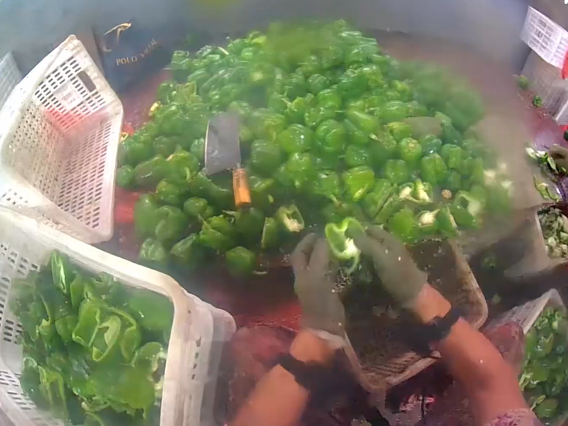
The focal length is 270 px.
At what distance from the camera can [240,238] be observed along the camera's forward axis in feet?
1.760

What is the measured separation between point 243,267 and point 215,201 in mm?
167

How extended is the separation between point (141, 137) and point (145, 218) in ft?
0.789

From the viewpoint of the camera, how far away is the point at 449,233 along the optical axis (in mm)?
533

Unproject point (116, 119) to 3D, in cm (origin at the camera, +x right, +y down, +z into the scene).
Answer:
(-56.7, -29.6, 71.7)

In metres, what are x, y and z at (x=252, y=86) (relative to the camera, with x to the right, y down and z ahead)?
(-0.097, -0.384, 0.741)

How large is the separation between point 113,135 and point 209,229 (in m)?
0.507

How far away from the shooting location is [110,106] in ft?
2.291

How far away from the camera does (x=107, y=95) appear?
668 millimetres

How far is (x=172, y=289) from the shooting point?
9.67 inches

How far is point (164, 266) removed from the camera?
50.3 cm

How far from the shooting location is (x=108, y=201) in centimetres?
58.2

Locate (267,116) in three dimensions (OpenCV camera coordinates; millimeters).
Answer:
(-41, -231, 607)

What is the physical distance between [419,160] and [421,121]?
0.494ft

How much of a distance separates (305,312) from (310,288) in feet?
0.104

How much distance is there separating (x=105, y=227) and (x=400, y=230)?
2.228 ft

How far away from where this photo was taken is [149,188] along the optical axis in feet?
2.087

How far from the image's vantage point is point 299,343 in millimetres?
292
